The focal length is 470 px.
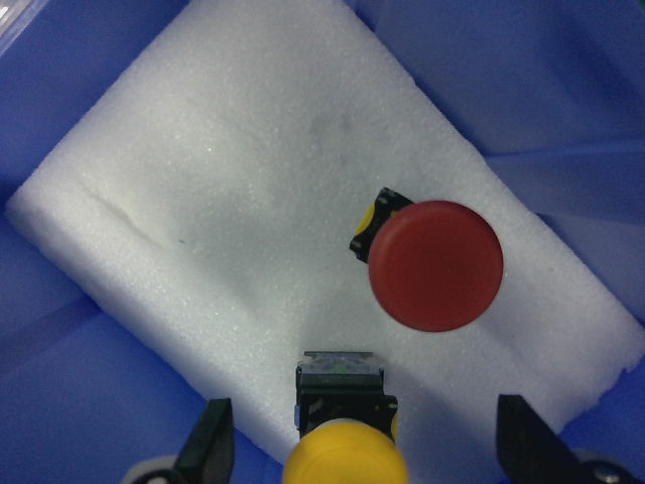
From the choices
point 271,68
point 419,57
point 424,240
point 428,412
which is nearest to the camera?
point 424,240

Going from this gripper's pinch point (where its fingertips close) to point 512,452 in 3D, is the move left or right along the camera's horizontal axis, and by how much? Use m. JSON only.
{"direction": "right", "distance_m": 0.041}

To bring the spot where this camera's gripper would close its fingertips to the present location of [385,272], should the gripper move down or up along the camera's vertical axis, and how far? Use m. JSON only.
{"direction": "up", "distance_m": 0.049}

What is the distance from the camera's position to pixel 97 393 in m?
0.176

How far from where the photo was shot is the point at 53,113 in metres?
0.190

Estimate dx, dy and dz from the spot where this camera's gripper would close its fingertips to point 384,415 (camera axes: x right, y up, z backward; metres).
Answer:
(0.010, -0.007, -0.014)

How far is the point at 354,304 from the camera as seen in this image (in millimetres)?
210

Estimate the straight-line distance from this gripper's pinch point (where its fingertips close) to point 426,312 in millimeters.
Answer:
51

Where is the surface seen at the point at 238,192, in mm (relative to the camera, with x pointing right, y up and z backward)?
(-38, 22, -203)

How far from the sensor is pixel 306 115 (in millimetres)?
199

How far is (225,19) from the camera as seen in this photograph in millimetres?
194

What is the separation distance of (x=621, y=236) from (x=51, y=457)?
0.196 metres

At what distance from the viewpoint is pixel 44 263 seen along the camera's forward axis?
0.207 m

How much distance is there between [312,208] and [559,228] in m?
0.105

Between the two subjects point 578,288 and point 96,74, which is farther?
point 578,288

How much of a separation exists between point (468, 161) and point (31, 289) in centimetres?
19.0

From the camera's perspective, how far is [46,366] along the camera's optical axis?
6.63 inches

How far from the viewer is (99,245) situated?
0.679ft

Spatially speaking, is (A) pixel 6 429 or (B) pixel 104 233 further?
(B) pixel 104 233

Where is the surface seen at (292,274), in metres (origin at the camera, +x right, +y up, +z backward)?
(-0.014, -0.014, -0.208)

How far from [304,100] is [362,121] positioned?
26mm

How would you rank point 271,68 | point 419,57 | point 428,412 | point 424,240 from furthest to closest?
1. point 428,412
2. point 271,68
3. point 419,57
4. point 424,240

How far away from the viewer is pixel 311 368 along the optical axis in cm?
19.3

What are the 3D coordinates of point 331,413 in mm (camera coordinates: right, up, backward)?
(2, -62, -171)

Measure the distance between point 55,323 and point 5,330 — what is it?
0.022 metres

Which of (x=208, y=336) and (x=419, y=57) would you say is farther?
(x=208, y=336)

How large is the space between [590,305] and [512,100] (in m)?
0.117
